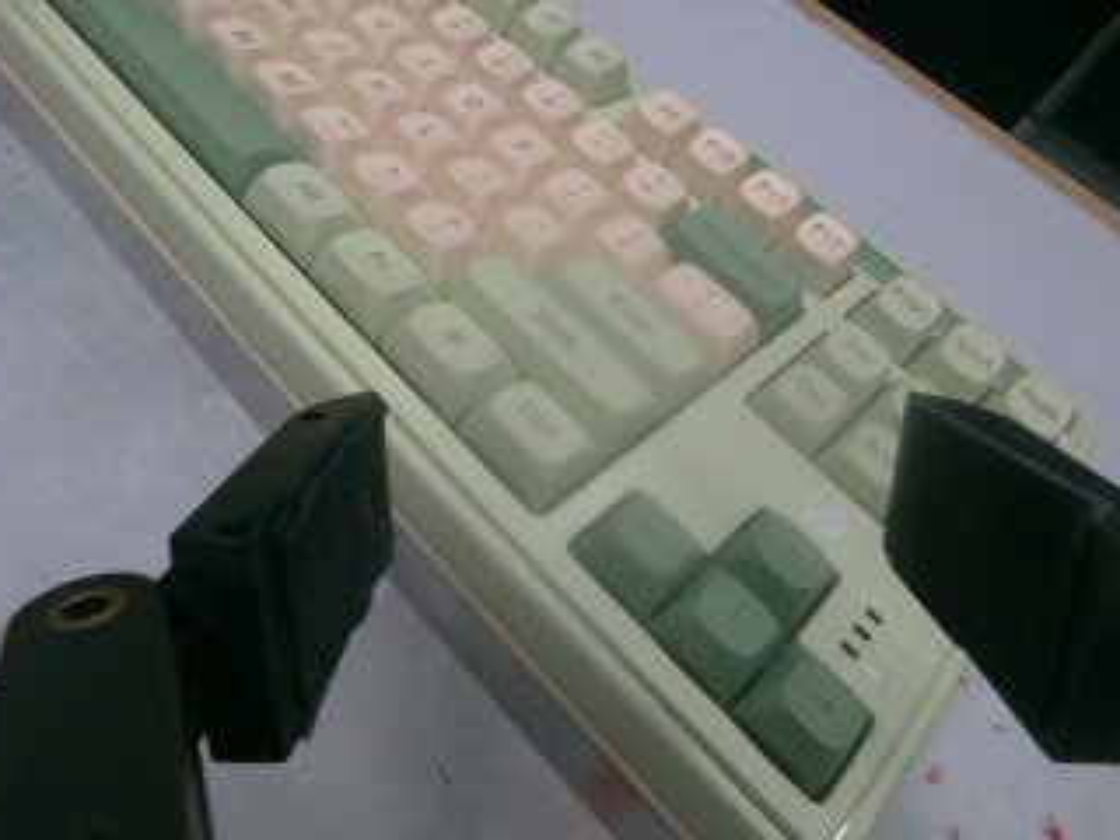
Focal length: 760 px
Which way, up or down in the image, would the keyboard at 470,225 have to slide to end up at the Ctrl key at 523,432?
down

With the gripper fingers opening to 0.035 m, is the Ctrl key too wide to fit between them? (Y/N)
N

